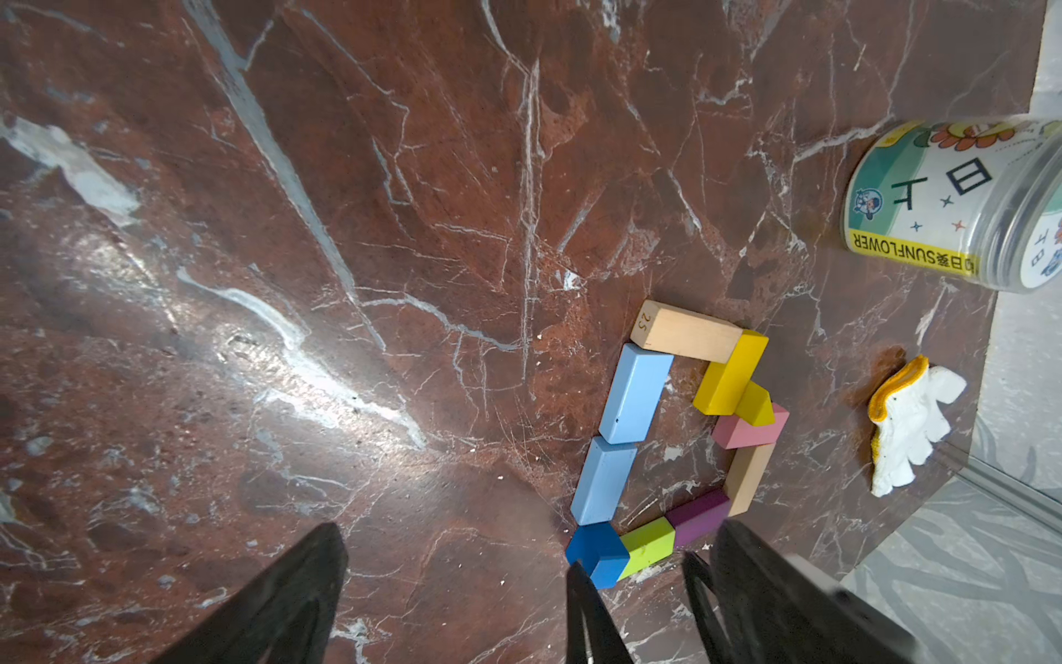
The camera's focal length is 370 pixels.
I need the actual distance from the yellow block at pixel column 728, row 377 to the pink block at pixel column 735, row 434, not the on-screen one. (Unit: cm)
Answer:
5.8 cm.
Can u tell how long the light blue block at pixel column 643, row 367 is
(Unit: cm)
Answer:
6.1 cm.
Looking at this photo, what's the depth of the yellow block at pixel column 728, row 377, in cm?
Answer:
25.7 cm.
